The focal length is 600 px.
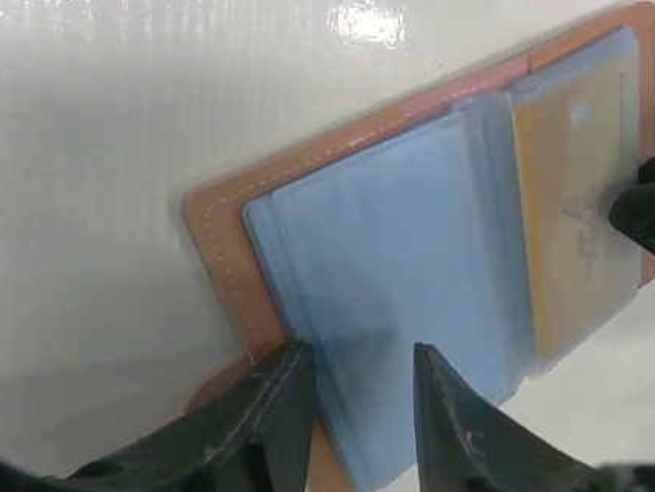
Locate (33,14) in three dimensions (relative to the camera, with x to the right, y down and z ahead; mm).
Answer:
(-52, -41, 114)

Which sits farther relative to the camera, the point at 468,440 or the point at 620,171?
the point at 620,171

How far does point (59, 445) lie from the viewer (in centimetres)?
13.3

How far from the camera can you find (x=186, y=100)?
13.0 centimetres

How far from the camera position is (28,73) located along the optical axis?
116 mm

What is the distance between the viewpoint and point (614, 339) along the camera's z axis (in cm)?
22.6

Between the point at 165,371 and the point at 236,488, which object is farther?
the point at 165,371

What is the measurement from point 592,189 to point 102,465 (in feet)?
0.55

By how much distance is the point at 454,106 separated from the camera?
0.523 ft

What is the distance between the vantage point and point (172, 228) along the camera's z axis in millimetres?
134

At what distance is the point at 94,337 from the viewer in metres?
0.13

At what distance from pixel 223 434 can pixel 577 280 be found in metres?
0.15

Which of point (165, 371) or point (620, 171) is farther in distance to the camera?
point (620, 171)

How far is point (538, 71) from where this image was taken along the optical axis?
0.567 feet

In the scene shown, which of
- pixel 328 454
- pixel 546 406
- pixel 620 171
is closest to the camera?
pixel 328 454

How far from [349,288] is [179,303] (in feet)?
0.14

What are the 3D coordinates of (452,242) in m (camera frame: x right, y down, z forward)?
(0.035, -0.001, 0.167)

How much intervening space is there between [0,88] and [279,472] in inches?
3.30

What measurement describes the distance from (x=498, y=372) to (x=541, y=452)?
0.379 ft

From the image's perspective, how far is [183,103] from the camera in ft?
0.42

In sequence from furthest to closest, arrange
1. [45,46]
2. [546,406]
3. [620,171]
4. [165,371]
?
[546,406], [620,171], [165,371], [45,46]

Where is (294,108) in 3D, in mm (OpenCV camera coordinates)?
(-7, -31, 142)

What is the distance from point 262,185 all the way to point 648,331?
18.3 cm
